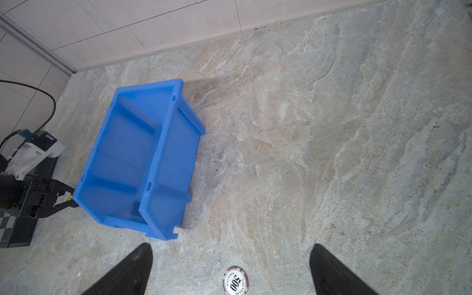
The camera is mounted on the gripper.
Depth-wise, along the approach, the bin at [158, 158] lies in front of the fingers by 147 mm.
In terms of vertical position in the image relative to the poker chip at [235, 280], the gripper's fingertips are further up.
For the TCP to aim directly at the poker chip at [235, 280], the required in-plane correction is 6 mm to the right and 190 mm down.
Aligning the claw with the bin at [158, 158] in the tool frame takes 106 mm to the left and 27 mm down.
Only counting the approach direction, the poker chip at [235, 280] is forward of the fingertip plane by 82 mm.
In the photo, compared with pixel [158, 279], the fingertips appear higher.
